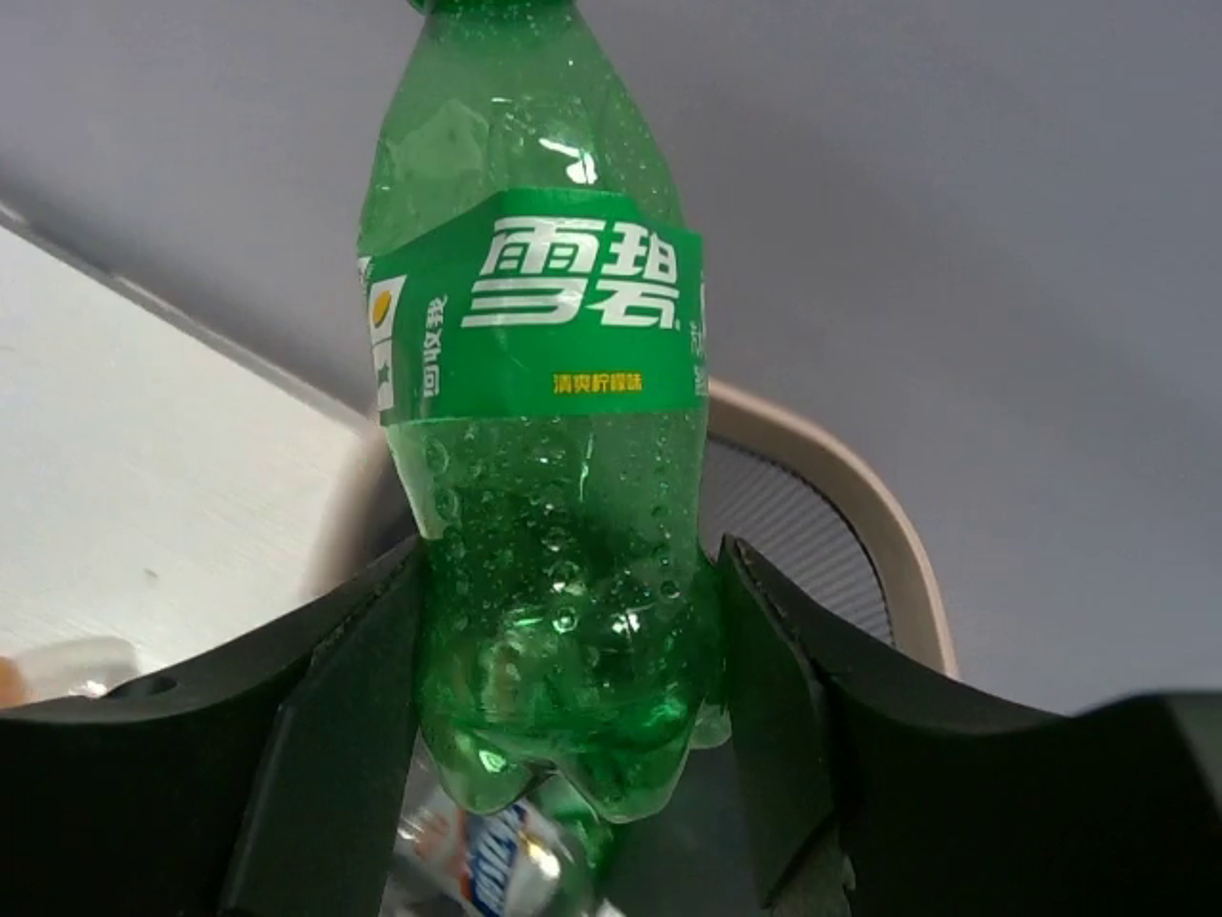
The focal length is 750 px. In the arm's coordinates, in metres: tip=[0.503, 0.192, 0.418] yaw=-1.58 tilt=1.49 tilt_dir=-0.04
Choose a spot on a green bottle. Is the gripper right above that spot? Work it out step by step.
Green bottle: pixel (545, 478)
Going straight down, the gripper lands at: (579, 553)
Offset right in the picture ≈ -0.016 m
Offset up in the picture ≈ -0.003 m
Picture right, in the arm's axes = (cos(yaw), sin(yaw)) = (cos(-1.58), sin(-1.58)) = (-0.009, -1.000)
Picture up, in the arm's axes = (-sin(yaw), cos(yaw)) = (1.000, -0.009)
Move = offset right * picture right + offset up * picture up = -0.016 * (-0.009, -1.000) + (-0.003) * (1.000, -0.009) = (-0.003, 0.016) m
Goal = tip + move = (0.503, 0.192) + (-0.003, 0.016) = (0.500, 0.208) m
Distance to move = sqrt((-0.003)^2 + 0.016^2) = 0.016 m
Lined up (within 0.02 m)? 0.016 < 0.02, so yes
